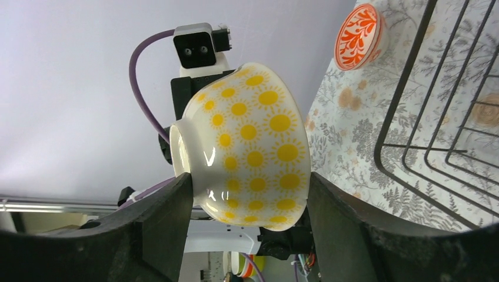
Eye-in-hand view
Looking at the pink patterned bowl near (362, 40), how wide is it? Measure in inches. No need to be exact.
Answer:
roughly 4 inches
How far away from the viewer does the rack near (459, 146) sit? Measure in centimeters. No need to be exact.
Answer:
It's about 32 centimeters away.
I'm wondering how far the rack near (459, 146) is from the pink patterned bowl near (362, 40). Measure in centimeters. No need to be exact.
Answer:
Just about 27 centimeters.
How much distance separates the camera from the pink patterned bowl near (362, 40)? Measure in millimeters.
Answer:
Somewhere near 491 millimeters.
